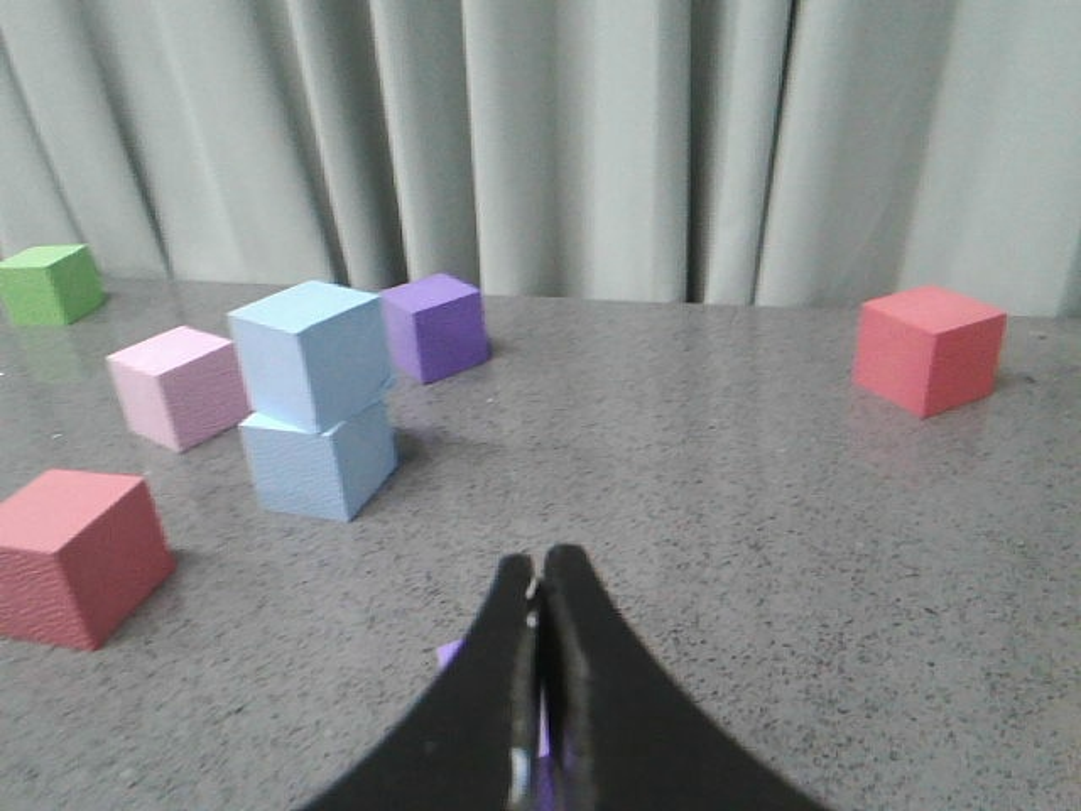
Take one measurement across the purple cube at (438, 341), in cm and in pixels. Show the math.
Real size ≈ 8.0 cm
Opposite edges: (426, 278), (445, 377)
Size in pixels = √((445 - 426)² + (377 - 278)²) = 101 px
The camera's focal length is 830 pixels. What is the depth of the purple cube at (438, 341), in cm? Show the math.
Depth = focal length × real size / size in pixels = 830 × 8.0 / 101 = 65.7 cm
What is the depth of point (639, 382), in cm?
60.9
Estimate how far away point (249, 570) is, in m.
0.453
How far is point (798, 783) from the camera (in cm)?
31.6
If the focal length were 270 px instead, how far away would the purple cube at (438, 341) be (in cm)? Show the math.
Depth = focal length × real size / size in pixels = 270 × 8.0 / 101 = 21.4 cm
